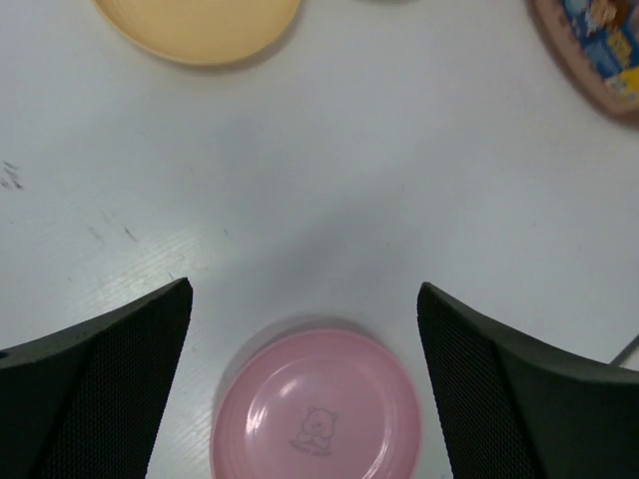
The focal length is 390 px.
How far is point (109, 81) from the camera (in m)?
0.348
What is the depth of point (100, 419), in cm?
8.8
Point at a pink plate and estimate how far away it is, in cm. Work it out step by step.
Position in the image: (322, 406)
Endpoints: (222, 404), (417, 404)
Apparent size = 417 - 222 = 195 px
Real size ≈ 18.8 cm
Depth = focal length * real size / apparent size = 390 * 18.8 / 195 = 37.6 cm
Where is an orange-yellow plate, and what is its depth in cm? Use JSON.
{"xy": [196, 32], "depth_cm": 36.3}
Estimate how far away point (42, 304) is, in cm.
32.8
